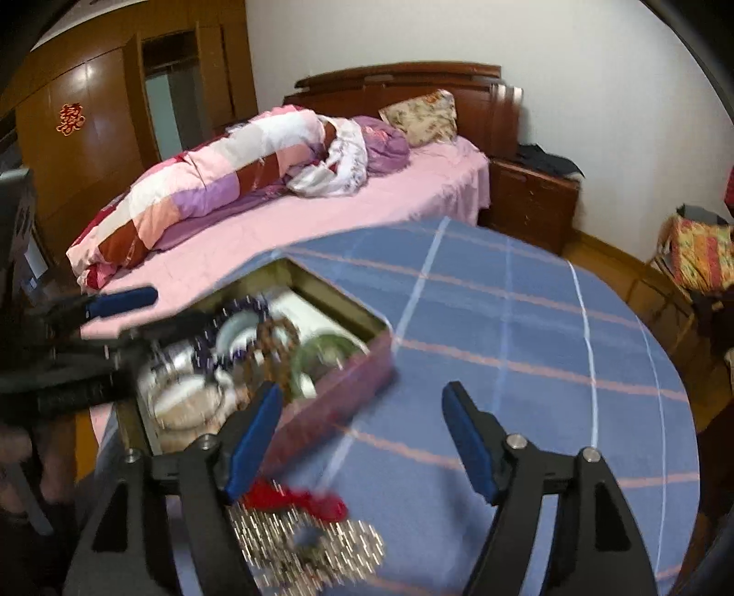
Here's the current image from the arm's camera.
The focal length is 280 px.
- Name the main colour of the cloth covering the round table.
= blue
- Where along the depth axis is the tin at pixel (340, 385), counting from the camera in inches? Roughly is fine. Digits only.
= 6
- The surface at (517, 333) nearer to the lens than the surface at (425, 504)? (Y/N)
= N
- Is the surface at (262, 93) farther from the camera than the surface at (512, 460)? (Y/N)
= Y
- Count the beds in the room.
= one
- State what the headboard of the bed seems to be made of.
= dark brown wood
